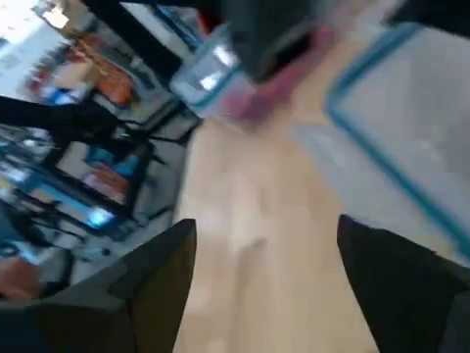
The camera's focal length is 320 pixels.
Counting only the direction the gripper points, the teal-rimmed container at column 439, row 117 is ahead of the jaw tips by 13.0 centimetres.
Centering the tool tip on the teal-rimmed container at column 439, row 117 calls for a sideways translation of 12.9 centimetres to the right.
